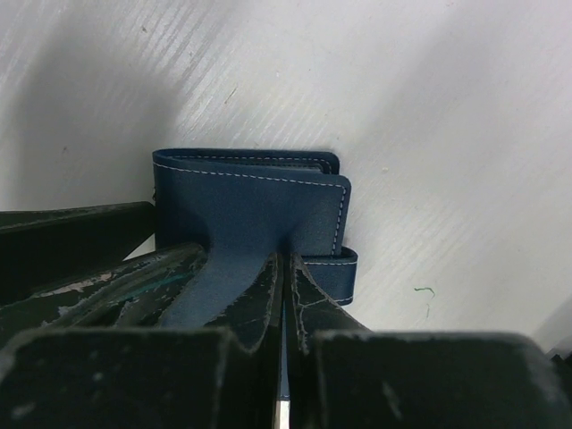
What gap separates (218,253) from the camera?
158 mm

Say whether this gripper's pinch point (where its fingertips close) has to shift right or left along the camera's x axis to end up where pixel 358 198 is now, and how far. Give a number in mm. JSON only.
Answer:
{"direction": "right", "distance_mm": 32}

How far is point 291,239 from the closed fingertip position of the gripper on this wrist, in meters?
0.01

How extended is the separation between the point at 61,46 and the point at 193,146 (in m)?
0.06

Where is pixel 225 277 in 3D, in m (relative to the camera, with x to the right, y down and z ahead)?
(-0.025, 0.026, 0.161)

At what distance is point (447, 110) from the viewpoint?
0.15m

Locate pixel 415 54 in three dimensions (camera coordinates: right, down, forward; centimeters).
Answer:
(4.9, -6.1, 14.6)

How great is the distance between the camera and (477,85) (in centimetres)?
15.0

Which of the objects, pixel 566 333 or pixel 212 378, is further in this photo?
pixel 566 333

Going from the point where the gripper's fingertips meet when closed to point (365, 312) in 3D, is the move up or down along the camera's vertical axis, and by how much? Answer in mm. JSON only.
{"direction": "down", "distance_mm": 30}

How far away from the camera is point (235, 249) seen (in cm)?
15.8

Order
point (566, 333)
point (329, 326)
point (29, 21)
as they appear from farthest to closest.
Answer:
point (566, 333) → point (29, 21) → point (329, 326)

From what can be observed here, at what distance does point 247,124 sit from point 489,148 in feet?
0.33

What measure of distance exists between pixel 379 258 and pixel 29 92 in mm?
158

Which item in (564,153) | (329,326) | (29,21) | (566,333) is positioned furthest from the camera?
(566,333)

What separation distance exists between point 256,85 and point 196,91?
0.93 inches

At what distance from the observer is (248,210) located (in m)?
0.15

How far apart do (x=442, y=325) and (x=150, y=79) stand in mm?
172

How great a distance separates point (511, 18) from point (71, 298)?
176mm

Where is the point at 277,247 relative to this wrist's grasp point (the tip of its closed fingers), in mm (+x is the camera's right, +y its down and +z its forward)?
(-3, -4, 9)

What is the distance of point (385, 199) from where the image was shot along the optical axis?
0.17 metres

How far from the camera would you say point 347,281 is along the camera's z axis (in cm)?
16.1

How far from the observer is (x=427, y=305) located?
18.4cm

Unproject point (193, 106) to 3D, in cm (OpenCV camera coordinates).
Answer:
(-3.6, -4.2, 15.1)

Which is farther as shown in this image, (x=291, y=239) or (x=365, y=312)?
(x=365, y=312)

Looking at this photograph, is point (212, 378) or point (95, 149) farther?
point (95, 149)

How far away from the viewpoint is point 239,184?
0.15 meters
